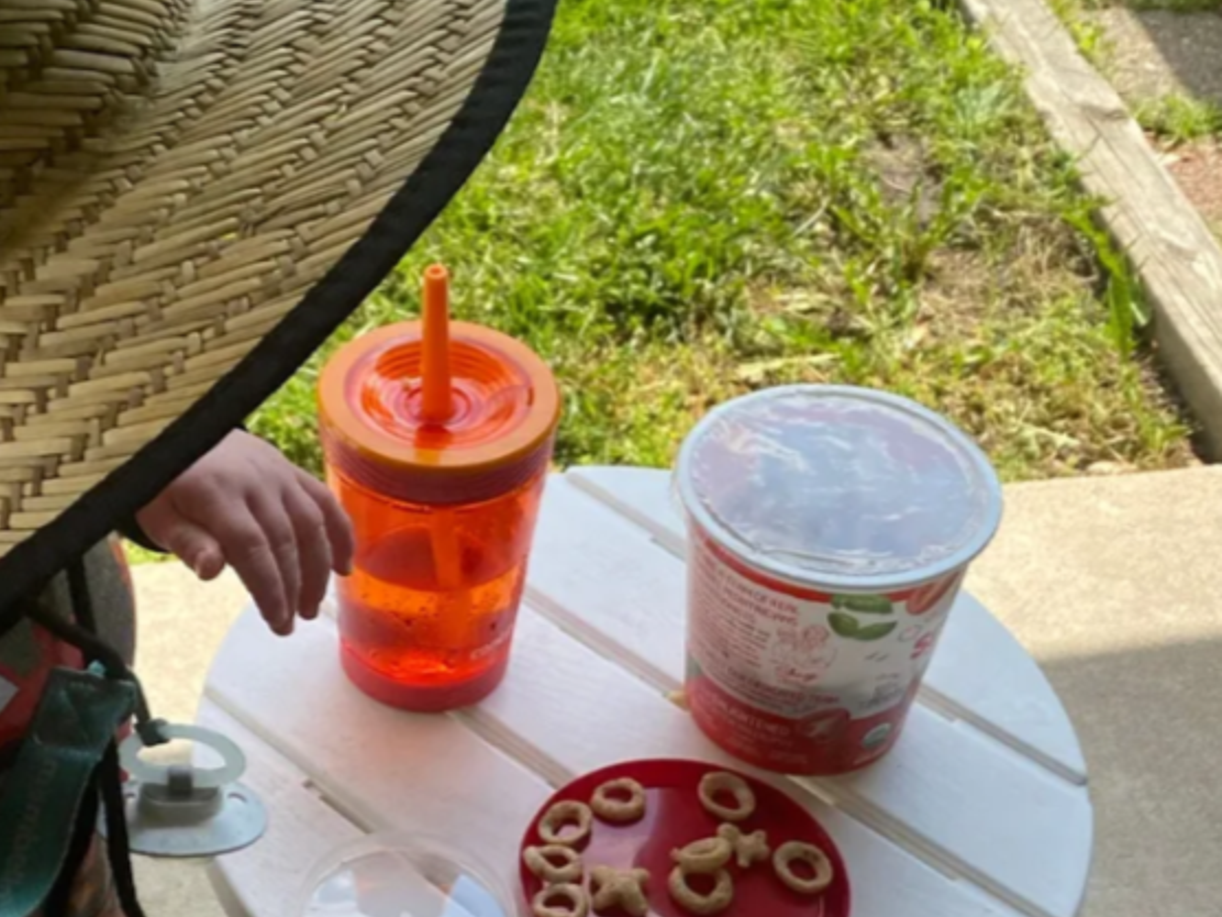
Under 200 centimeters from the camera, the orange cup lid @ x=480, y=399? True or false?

true

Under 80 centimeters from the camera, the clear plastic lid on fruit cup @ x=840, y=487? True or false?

false

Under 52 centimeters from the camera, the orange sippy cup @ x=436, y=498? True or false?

false

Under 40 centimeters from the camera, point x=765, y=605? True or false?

false

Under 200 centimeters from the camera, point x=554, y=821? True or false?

true

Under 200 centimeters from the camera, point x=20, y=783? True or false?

true

